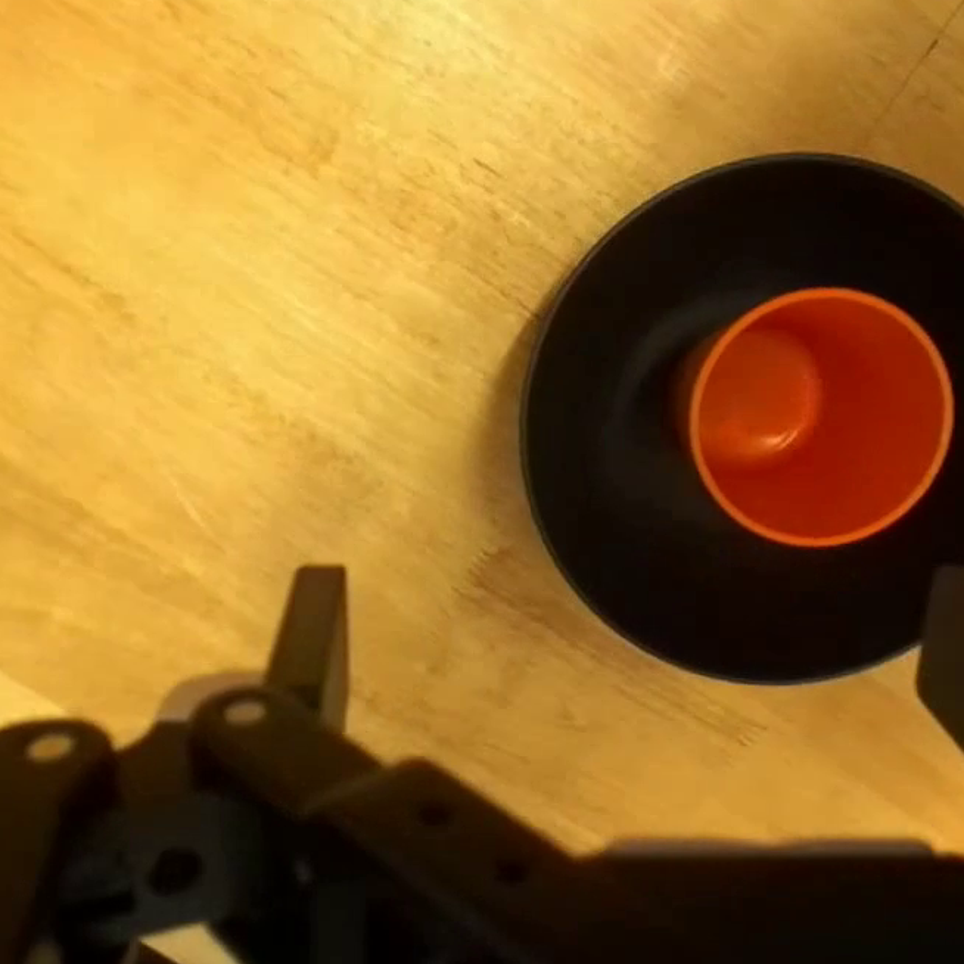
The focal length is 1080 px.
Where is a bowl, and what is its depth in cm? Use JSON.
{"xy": [628, 544], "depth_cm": 39.5}
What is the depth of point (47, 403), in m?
0.41
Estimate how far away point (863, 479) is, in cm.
36.5
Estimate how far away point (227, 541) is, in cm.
42.0
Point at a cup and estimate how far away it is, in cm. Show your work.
Pixel: (821, 417)
Endpoints: (703, 481), (938, 354)
Span in pixels = sqrt((938 - 703)**2 + (481 - 354)**2) = 267 px
Actual span ~ 9.5 cm
Depth = focal length * actual span / span in pixels = 1080 * 9.5 / 267 = 38.4 cm
